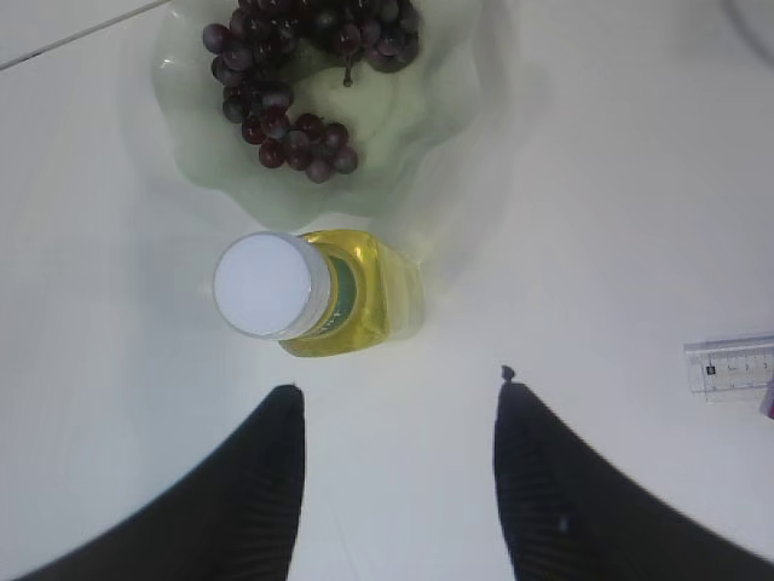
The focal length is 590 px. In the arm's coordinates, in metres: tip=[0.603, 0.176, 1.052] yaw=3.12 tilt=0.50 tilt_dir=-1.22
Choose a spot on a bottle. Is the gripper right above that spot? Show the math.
Bottle: at (270, 285)
Where the gripper would land: (475, 359)
Error right in the picture: about -0.064 m
Error up in the picture: about 0.036 m
Picture right, in the arm's axes = (cos(yaw), sin(yaw)) = (cos(3.12), sin(3.12)) = (-1.000, 0.022)
Picture up, in the arm's axes = (-sin(yaw), cos(yaw)) = (-0.022, -1.000)
Move = error right * picture right + error up * picture up = -0.064 * (-1.000, 0.022) + 0.036 * (-0.022, -1.000) = (0.063, -0.037) m
Target = tip + move = (0.603, 0.176) + (0.063, -0.037) = (0.666, 0.139) m
Distance to move = sqrt(0.063^2 + (-0.037)^2) = 0.073 m
Lined up (within 0.02 m)? 0.073 >= 0.02, so no
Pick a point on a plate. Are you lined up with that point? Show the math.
Plate: at (423, 133)
Where the gripper would land: (475, 359)
Error right in the picture: about -0.033 m
Error up in the picture: about 0.150 m
Picture right, in the arm's axes = (cos(yaw), sin(yaw)) = (cos(3.12), sin(3.12)) = (-1.000, 0.022)
Picture up, in the arm's axes = (-sin(yaw), cos(yaw)) = (-0.022, -1.000)
Move = error right * picture right + error up * picture up = -0.033 * (-1.000, 0.022) + 0.150 * (-0.022, -1.000) = (0.030, -0.151) m
Target = tip + move = (0.603, 0.176) + (0.030, -0.151) = (0.633, 0.025) m
Distance to move = sqrt(0.030^2 + (-0.151)^2) = 0.154 m
Lined up (within 0.02 m)? 0.154 >= 0.02, so no
